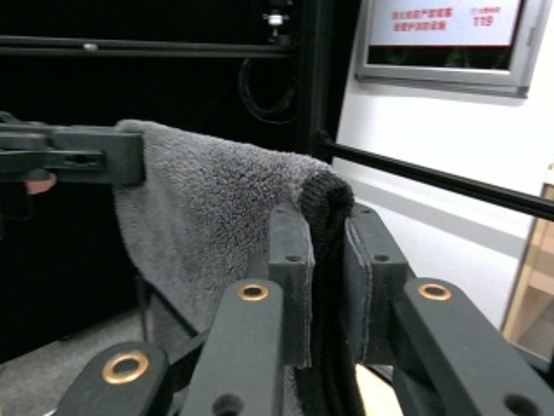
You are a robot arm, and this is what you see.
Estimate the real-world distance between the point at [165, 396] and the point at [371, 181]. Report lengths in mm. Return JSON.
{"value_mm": 1565}
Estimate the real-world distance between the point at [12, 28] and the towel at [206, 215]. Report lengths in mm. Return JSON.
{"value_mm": 980}
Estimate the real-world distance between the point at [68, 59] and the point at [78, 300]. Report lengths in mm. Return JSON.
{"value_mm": 757}
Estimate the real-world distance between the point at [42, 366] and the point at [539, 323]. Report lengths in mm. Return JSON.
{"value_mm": 1889}
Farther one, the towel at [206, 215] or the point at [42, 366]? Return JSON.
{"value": "point at [42, 366]"}
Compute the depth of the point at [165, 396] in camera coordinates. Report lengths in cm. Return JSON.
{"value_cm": 5.4}
